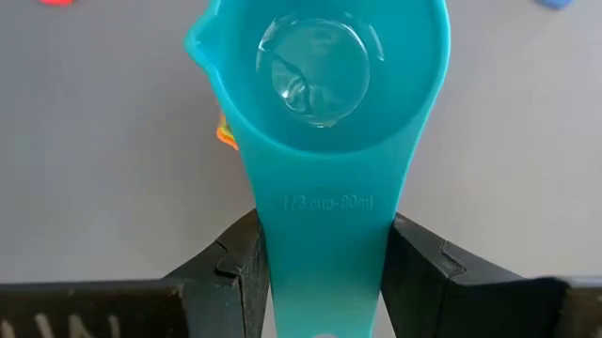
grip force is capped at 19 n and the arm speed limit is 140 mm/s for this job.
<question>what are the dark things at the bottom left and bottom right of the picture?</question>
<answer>the gripper's fingers</answer>
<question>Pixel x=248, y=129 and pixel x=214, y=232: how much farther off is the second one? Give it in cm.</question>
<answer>12.8</answer>
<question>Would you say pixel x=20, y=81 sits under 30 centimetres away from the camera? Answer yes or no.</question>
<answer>yes</answer>
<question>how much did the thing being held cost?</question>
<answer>i can't tell its price from a photo.</answer>
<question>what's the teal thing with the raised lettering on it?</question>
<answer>a 1/3 cup measuring cup</answer>
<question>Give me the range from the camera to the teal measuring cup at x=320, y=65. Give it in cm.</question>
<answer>10.6</answer>
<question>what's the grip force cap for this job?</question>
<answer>the grip force is capped at 19 n.</answer>
